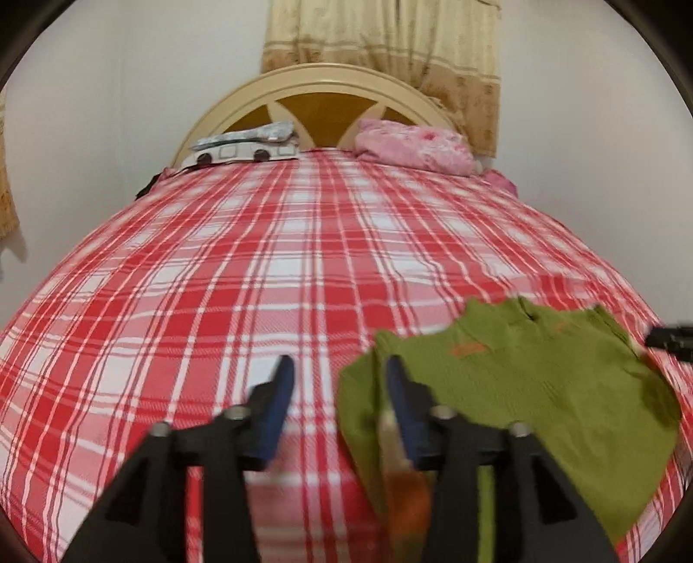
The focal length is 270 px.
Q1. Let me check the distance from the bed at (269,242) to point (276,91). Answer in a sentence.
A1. Point (276,91) lies at a distance from the bed at (269,242) of about 130.9 centimeters.

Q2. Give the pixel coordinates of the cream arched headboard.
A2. (320,82)

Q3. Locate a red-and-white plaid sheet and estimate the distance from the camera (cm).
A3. (216,303), 27.5 centimeters

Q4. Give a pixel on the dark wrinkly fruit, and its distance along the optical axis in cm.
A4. I can't tell, because I don't see any dark wrinkly fruit.

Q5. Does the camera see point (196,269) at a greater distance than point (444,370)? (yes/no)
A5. Yes.

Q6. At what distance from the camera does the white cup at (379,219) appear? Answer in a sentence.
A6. I can't find the white cup in this picture.

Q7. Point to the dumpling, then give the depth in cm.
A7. This image doesn't seem to have a dumpling in it.

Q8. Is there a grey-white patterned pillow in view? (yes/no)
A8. Yes.

